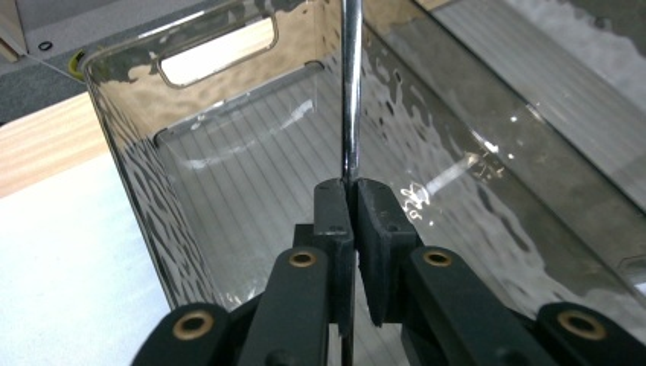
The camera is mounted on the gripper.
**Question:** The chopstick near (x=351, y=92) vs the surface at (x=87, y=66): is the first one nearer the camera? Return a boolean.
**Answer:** True

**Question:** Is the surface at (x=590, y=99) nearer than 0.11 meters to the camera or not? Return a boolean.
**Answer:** False

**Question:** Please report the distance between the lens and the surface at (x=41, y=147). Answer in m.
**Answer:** 0.270 meters.

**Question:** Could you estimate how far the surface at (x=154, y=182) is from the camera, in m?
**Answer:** 0.195 meters.

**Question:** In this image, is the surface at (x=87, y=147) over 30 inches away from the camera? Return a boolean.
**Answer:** False

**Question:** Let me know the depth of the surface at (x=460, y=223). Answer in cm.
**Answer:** 20.7 centimeters.

